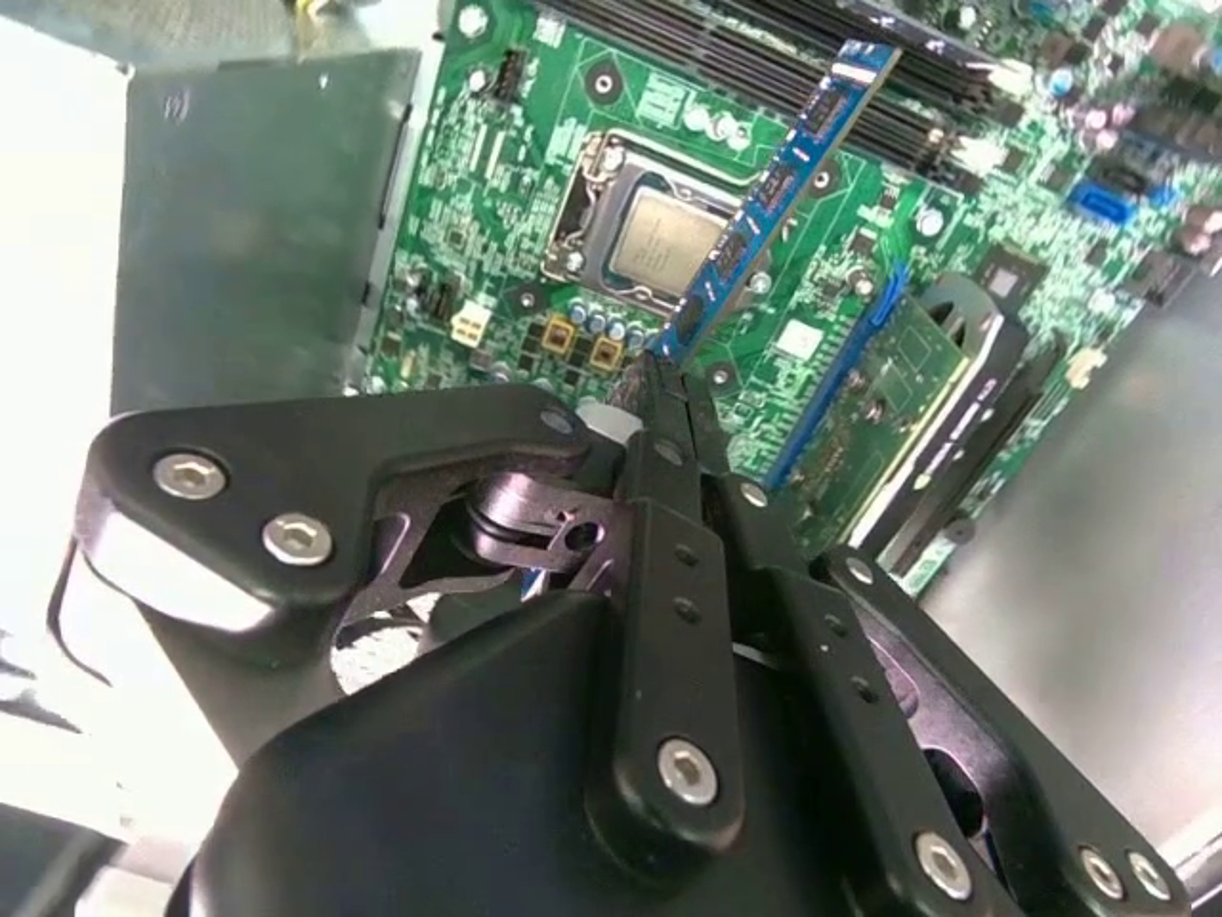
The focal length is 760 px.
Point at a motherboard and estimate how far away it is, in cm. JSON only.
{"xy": [1020, 199], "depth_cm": 23.9}
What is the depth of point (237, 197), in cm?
15.7
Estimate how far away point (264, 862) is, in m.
0.05
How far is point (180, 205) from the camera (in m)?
0.14
